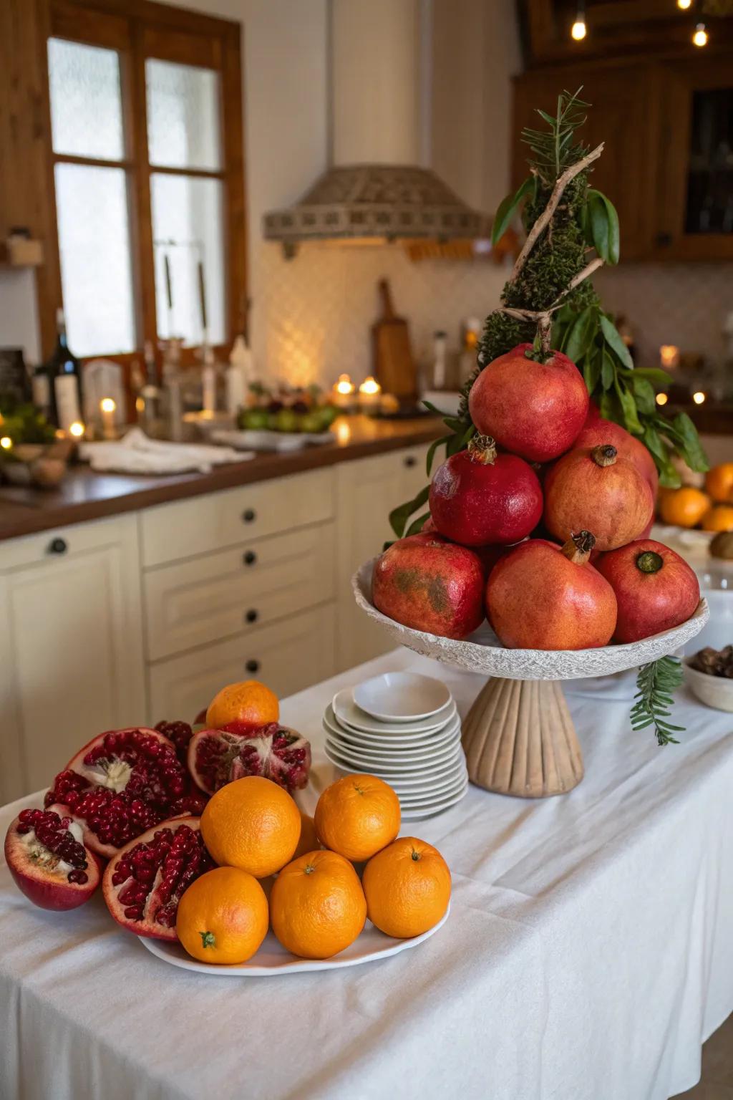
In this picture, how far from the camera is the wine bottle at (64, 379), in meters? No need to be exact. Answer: 3.88m
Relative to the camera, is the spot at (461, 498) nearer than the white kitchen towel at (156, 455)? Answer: Yes
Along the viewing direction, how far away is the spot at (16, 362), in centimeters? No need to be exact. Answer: 385cm
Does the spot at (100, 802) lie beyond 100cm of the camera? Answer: Yes
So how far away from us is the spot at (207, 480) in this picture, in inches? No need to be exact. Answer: 142in
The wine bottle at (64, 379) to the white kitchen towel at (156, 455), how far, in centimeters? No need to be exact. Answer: 34cm
